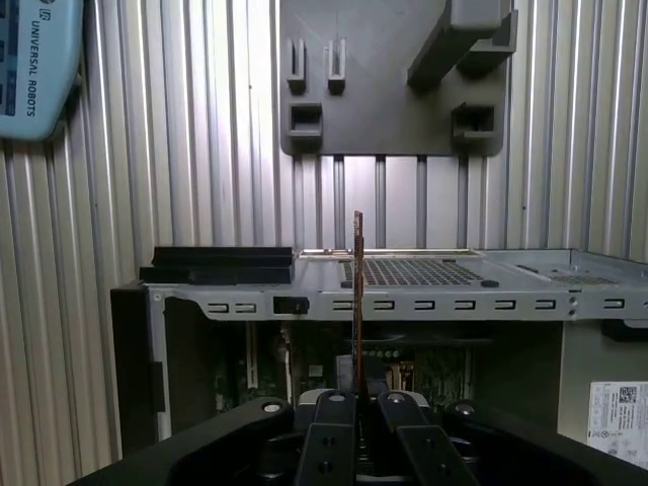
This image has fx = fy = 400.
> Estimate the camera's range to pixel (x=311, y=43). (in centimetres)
35.9 cm.
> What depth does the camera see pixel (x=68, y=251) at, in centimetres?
I'd say 38.9 cm.
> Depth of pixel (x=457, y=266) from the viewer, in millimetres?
Around 293 mm.
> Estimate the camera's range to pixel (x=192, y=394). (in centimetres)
29.6 cm.
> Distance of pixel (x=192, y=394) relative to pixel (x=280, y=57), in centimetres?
They're about 29.4 cm apart.
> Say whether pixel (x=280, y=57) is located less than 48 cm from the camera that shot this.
Yes
